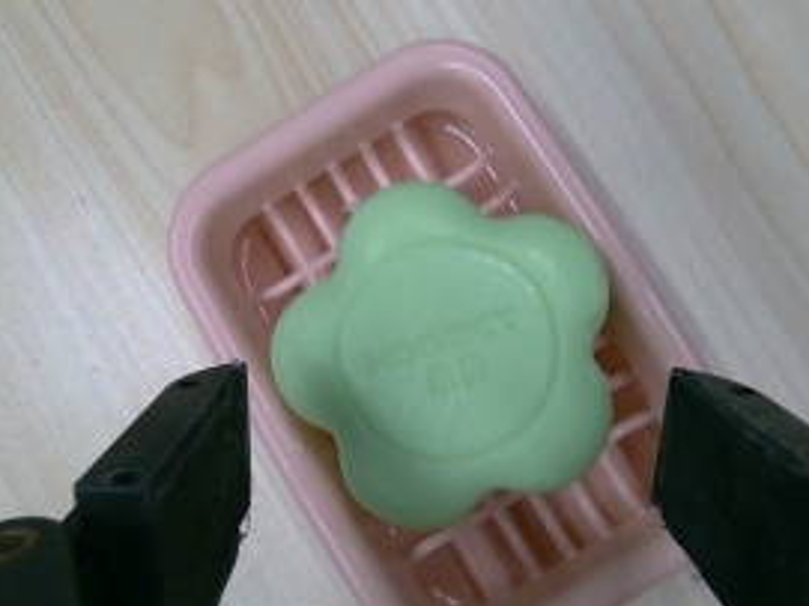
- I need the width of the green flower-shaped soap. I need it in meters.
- roughly 0.059 metres
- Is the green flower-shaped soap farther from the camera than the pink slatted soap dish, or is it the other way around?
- the pink slatted soap dish
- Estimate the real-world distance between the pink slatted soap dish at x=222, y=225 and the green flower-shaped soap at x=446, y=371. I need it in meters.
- roughly 0.062 metres
